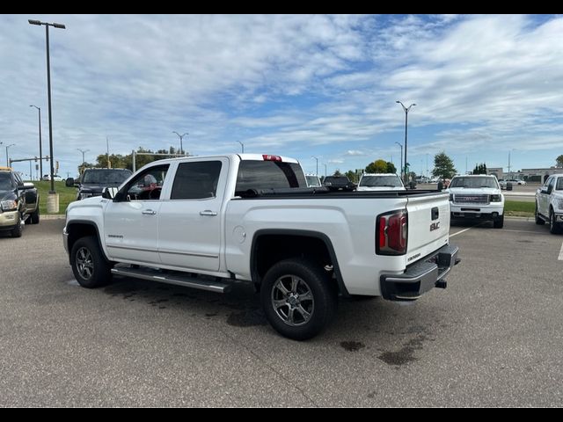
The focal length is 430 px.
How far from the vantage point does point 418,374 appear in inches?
136

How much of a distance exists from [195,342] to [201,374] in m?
0.71

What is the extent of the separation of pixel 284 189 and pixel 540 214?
39.4 feet

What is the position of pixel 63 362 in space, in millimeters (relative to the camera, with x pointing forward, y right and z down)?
(3639, -1858, 1295)

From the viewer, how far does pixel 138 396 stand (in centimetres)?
310

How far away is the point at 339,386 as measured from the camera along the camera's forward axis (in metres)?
3.26

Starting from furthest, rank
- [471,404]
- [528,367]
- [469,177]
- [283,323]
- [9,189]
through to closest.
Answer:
[469,177]
[9,189]
[283,323]
[528,367]
[471,404]

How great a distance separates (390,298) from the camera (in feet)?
11.9

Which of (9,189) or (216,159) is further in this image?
(9,189)

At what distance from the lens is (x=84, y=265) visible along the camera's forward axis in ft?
20.4

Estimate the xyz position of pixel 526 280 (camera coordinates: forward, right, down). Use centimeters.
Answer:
(657, 378, 106)

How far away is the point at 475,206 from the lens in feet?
44.6

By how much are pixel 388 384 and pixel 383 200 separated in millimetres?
1453

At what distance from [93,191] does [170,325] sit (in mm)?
9330

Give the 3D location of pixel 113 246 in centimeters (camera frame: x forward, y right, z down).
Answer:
(571, -225, 48)

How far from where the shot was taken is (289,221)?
4016mm

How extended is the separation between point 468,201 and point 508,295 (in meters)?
8.71

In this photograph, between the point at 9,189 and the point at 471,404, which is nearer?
the point at 471,404

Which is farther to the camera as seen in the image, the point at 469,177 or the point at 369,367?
the point at 469,177

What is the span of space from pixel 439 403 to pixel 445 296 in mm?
2829

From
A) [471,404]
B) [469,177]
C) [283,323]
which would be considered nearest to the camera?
[471,404]

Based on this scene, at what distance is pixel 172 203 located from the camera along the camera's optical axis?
16.6ft

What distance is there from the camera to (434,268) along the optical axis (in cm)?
393
